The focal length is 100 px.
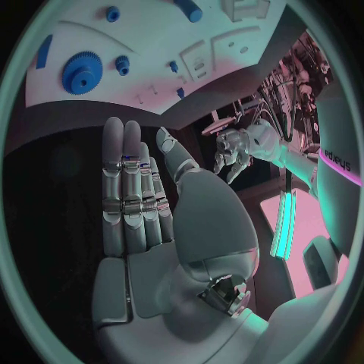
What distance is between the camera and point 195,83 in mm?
250

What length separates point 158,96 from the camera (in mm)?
242

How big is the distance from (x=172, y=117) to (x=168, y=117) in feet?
0.112

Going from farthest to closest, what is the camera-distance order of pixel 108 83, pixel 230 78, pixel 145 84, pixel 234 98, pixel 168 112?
pixel 234 98 → pixel 168 112 → pixel 230 78 → pixel 145 84 → pixel 108 83

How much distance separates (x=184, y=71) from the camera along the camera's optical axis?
186mm

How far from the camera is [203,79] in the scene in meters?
0.228

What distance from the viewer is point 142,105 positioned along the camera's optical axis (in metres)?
0.249

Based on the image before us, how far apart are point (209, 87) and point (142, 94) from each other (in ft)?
0.789

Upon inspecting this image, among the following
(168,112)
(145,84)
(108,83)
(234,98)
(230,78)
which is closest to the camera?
(108,83)

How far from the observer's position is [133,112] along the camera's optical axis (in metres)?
0.257

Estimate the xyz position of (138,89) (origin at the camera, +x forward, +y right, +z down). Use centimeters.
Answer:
(18.0, -9.0, -16.4)

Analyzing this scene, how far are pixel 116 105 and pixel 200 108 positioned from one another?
1.436ft

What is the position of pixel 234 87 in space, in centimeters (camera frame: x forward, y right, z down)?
(33.6, 24.2, -33.3)

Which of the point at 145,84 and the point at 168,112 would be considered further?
the point at 168,112

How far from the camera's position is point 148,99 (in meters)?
0.237

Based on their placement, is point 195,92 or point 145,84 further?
point 195,92

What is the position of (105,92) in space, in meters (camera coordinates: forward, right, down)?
(0.134, -0.138, -0.135)

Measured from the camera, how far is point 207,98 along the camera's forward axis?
38.5cm

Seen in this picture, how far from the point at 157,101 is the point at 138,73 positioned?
0.436ft

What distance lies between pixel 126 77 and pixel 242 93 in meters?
0.605

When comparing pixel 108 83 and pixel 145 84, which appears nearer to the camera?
pixel 108 83

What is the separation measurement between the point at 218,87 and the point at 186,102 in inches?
5.33

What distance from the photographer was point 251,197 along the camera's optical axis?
7.440 ft
